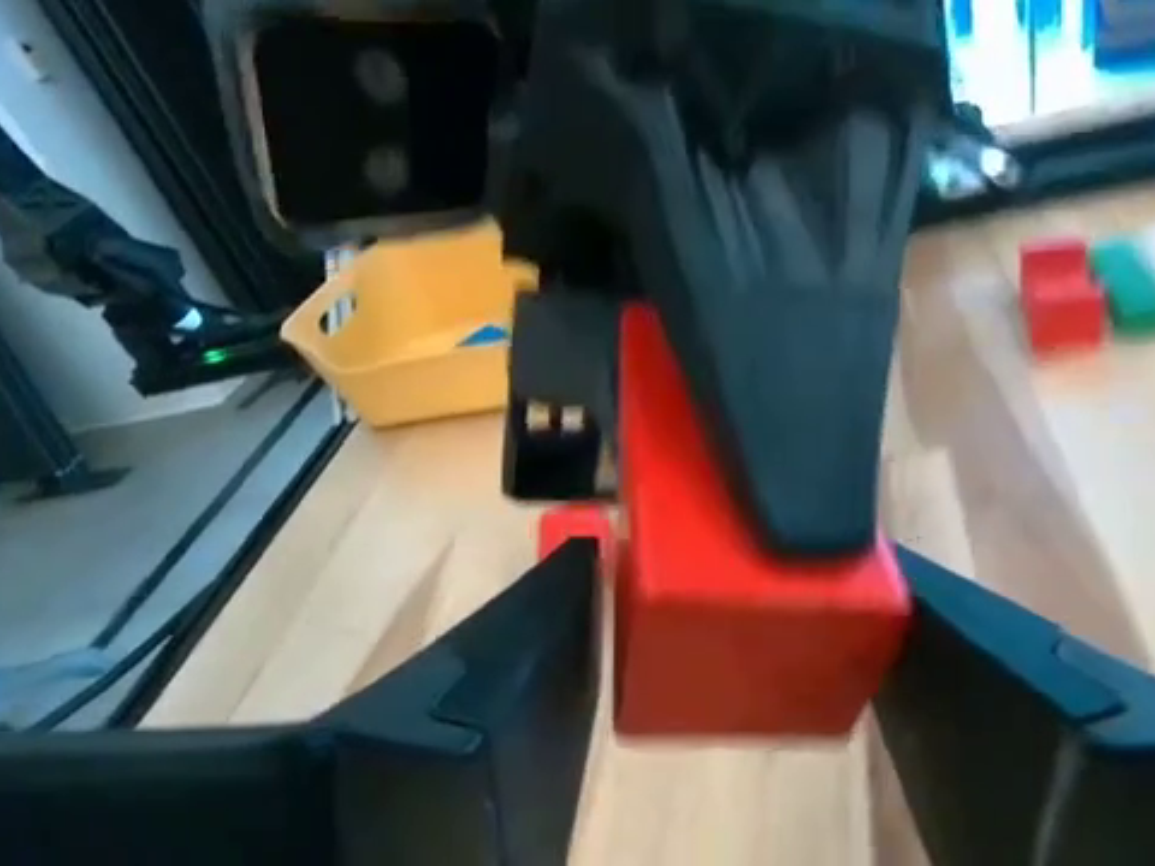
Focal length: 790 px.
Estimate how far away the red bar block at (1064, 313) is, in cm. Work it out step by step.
Actual size ≈ 3.3 cm
Opposite edges: (1059, 281), (1071, 349)
Size in the image = sqrt((1071 - 1059)^2 + (349 - 281)^2) = 69 px
Distance = focal length * actual size / size in the image = 790 * 3.3 / 69 = 37.8 cm
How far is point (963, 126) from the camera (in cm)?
54.9
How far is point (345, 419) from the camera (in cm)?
52.9
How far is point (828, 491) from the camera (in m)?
0.09
